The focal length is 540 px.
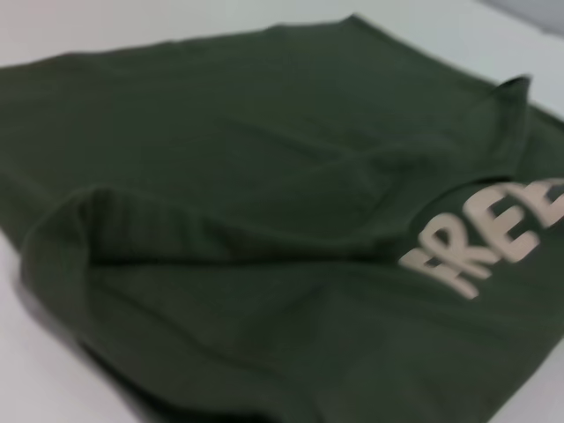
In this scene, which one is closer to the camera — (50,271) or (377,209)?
(50,271)

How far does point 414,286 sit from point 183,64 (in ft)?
0.987

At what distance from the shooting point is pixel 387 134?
458 millimetres

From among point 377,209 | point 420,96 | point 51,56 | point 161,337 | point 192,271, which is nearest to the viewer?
point 161,337

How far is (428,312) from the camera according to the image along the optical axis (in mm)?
289

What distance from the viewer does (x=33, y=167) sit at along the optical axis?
0.330 meters

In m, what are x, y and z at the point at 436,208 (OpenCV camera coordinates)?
(0.112, -0.005, 0.375)

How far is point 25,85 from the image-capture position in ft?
1.324

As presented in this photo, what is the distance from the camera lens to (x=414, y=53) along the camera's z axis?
62.7 cm

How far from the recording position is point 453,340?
0.275 meters

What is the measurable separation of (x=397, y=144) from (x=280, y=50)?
18.3 cm

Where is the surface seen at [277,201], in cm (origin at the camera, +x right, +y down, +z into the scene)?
(0.1, -0.9, 35.5)

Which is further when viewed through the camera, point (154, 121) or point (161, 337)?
point (154, 121)

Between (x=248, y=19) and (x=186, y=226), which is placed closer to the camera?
(x=186, y=226)

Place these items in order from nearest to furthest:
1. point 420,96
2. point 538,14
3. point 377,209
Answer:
point 377,209, point 420,96, point 538,14

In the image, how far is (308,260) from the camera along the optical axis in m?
0.310

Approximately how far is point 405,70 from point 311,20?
0.139m

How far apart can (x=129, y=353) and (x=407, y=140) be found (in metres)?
0.306

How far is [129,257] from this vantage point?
0.944 feet

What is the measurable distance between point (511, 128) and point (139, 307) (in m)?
0.405

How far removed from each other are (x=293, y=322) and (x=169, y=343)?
62 mm

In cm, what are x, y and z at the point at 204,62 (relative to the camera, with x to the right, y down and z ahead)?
(-6.6, -14.2, 49.9)

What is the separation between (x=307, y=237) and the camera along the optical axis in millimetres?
325
